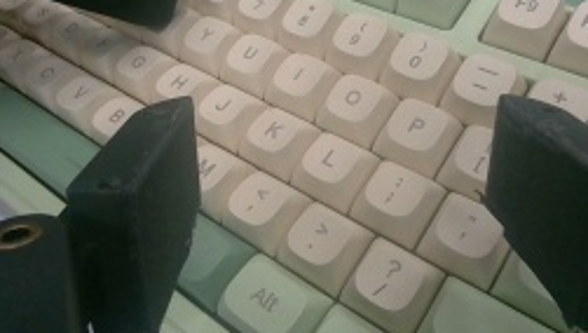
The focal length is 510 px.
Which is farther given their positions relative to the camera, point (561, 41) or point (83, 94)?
point (83, 94)

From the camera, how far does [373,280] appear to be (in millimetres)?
113

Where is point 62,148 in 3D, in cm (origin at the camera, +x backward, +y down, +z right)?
(-15.5, -0.5, -7.0)

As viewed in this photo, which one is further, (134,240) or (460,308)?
(460,308)

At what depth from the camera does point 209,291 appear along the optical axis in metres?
0.123

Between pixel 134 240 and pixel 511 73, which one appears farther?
pixel 511 73

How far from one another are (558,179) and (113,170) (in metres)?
0.065

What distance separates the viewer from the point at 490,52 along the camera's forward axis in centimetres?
14.0

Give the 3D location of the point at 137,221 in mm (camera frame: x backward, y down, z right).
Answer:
(-70, 7, -21)

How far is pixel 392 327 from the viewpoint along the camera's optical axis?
11.0 centimetres

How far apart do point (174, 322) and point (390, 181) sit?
0.202ft

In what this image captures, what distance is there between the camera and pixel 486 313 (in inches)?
4.14

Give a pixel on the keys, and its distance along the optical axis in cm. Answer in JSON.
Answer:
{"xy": [375, 188], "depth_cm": 12.4}

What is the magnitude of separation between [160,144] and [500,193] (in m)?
0.059

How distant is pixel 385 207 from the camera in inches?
4.75

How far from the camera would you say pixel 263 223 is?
0.410ft

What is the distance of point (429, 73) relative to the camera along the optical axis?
133mm

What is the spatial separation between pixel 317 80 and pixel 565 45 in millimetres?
66
